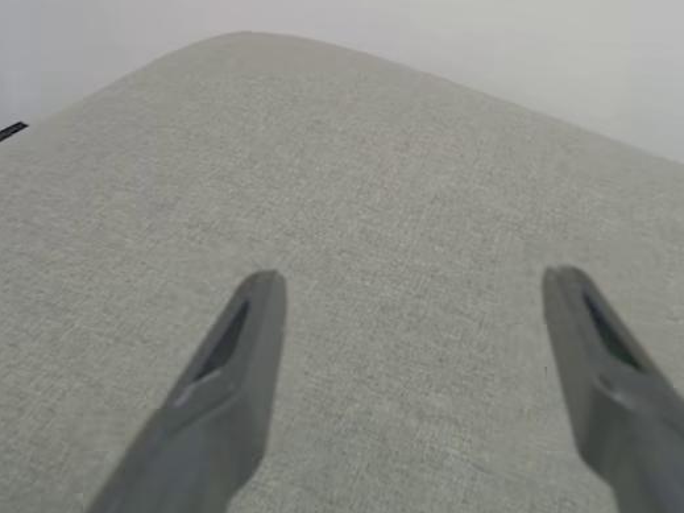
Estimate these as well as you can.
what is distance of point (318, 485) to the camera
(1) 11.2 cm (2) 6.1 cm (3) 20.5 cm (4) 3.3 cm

(3) 20.5 cm

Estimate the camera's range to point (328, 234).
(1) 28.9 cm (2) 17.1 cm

(1) 28.9 cm

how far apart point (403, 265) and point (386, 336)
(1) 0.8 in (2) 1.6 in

(2) 1.6 in

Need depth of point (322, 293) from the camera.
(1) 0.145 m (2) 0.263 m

(2) 0.263 m

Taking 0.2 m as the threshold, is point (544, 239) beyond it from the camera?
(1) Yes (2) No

(1) Yes

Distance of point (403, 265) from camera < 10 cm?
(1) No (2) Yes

(1) No

